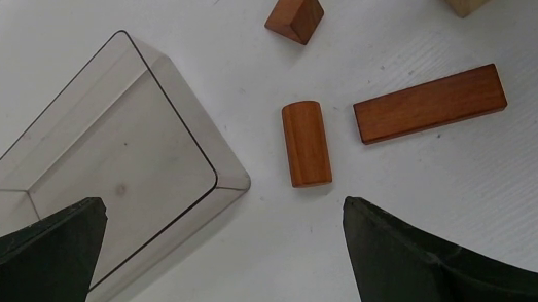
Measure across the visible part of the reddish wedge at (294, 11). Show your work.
Real size ≈ 3.8 cm
Opposite edges: (276, 2), (318, 23)
Size in pixels = sqrt((318 - 276)^2 + (23 - 2)^2) = 47 px
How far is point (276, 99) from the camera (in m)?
0.324
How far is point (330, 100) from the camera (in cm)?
30.5
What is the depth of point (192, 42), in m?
0.364
